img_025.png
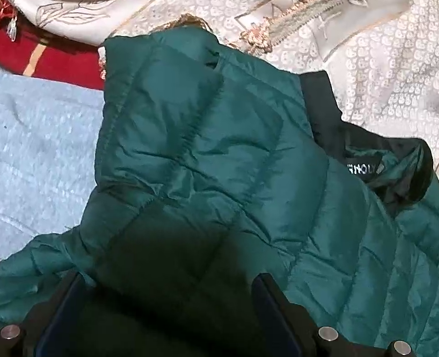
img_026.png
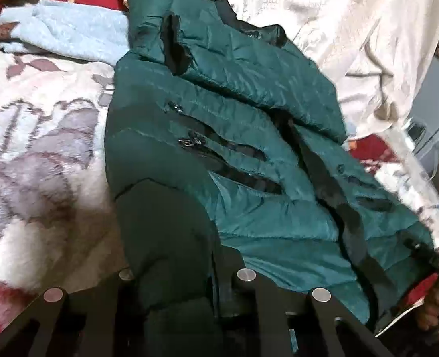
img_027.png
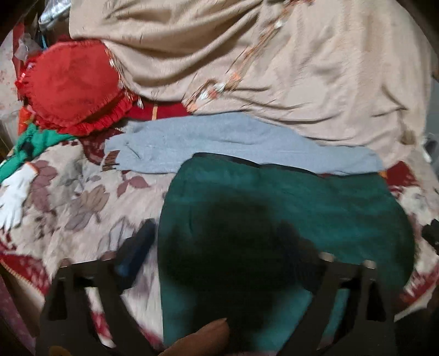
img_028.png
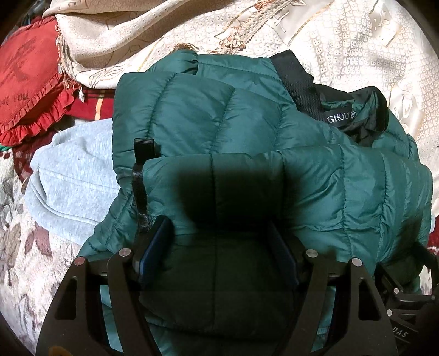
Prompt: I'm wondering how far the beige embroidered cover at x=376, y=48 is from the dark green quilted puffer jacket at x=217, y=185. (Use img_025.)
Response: Just about 26.8 centimeters.

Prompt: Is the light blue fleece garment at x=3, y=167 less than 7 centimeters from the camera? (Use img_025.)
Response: No.

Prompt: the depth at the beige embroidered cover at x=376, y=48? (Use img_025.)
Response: Close to 26.5 centimeters.

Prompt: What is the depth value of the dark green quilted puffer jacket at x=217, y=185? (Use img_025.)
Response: Roughly 15.8 centimeters.

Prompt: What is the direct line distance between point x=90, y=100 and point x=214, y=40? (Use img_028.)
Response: Roughly 23.4 centimeters in a straight line.

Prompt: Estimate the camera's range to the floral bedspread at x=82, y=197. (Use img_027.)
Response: 28.6 centimeters, roughly.

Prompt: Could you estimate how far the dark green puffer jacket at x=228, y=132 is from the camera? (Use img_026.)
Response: Somewhere near 24.0 centimeters.

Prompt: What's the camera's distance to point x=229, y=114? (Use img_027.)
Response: That's 40.3 centimeters.

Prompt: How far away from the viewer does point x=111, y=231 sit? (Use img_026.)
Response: Approximately 13.9 centimeters.

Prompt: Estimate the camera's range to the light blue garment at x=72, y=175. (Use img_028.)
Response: Estimated at 14.6 centimeters.

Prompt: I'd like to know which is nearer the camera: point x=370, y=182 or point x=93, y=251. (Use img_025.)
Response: I'd say point x=93, y=251.

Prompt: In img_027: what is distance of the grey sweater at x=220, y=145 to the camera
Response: Depth: 39.3 centimeters.

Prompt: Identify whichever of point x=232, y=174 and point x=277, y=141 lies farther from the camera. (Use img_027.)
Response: Point x=277, y=141 is further.

